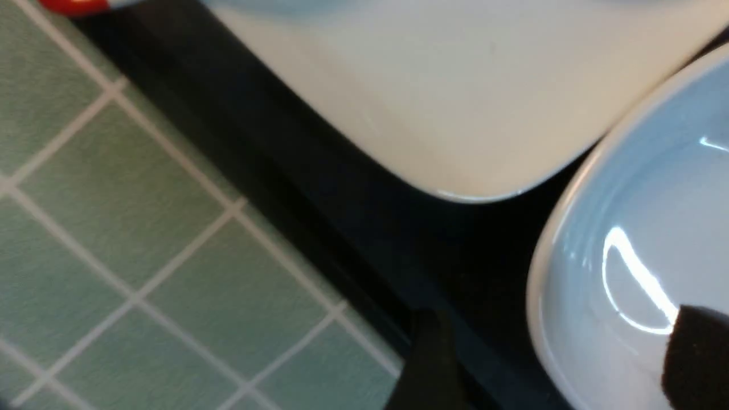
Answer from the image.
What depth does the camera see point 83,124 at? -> ~0.15 metres.
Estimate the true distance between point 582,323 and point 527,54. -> ~0.09 metres.
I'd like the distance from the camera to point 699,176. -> ~0.17 metres.
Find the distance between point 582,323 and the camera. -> ~0.18 metres.
